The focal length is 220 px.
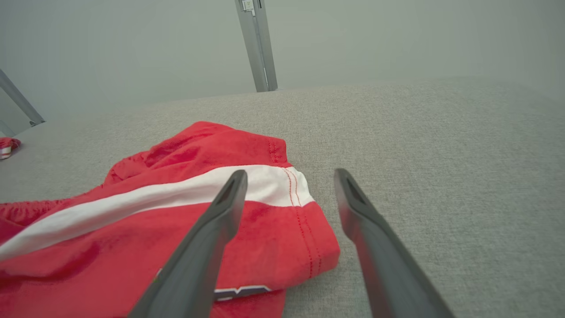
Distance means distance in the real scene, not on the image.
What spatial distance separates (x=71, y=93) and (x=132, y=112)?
1.996 ft

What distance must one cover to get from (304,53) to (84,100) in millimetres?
778

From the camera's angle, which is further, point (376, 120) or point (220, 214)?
point (376, 120)

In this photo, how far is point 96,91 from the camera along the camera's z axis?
0.722 m

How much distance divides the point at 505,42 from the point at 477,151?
53.6 cm

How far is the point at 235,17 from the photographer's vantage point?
0.550 m

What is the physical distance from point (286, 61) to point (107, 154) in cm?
48.6

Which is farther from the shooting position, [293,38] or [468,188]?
[293,38]

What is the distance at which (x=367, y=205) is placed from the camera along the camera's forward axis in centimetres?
8.2

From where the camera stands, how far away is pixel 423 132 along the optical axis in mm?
230

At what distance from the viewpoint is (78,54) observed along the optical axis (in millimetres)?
651

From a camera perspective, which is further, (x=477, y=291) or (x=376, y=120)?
(x=376, y=120)

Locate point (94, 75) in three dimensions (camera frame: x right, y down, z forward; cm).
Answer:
(-60.6, -26.5, 68.8)

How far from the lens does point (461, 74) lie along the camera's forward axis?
55.7cm

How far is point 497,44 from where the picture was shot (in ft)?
1.648

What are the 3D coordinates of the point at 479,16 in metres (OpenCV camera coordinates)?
(0.455, -0.324, 0.477)

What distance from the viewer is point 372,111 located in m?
0.274
